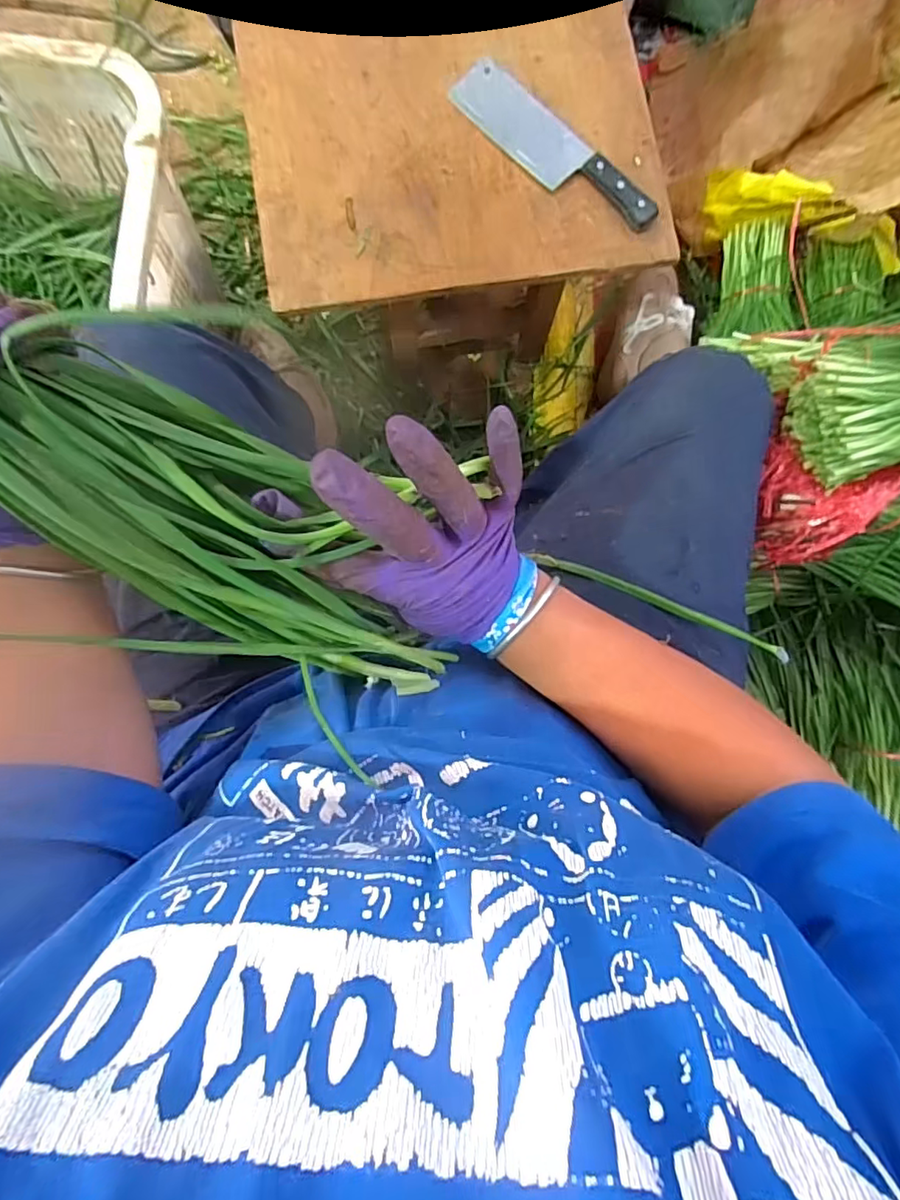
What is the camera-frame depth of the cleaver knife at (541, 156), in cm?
65.2
